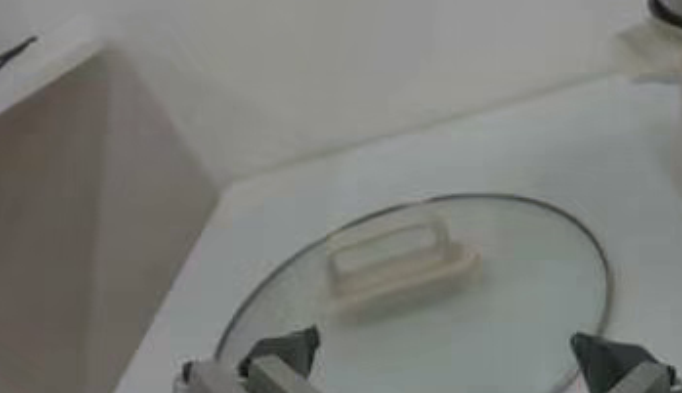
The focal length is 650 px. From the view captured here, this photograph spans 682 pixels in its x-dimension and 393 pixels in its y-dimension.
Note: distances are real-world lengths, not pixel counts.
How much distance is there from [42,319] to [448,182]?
620 mm

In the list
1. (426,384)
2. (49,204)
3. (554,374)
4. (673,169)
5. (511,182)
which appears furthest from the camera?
(49,204)

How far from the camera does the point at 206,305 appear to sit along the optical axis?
556mm

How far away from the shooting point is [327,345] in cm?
44.8

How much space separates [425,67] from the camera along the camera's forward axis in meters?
0.70

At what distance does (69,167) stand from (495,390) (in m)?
0.62

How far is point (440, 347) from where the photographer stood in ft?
1.33

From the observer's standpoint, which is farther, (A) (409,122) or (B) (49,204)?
(B) (49,204)

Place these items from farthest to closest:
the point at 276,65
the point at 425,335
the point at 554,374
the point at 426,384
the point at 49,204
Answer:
the point at 49,204
the point at 276,65
the point at 425,335
the point at 426,384
the point at 554,374

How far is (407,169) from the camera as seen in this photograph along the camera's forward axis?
2.112ft

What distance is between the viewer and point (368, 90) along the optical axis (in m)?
0.72

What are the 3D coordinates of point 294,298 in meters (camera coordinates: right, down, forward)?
(-0.034, 0.079, 0.509)

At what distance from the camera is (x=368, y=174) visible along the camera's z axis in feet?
2.19

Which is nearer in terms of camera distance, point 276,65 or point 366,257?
point 366,257

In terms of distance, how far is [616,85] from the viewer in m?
0.64

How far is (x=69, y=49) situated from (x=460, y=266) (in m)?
0.47

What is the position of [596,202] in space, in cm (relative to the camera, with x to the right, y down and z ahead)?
(20.0, 0.5, 48.1)

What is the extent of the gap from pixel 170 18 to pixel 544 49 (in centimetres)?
40.3

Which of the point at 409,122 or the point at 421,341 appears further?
the point at 409,122

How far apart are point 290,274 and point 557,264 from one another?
0.22m

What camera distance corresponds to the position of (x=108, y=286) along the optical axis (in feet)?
2.89

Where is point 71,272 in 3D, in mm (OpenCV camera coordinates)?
(-342, 98, 877)

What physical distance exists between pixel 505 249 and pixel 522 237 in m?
0.02
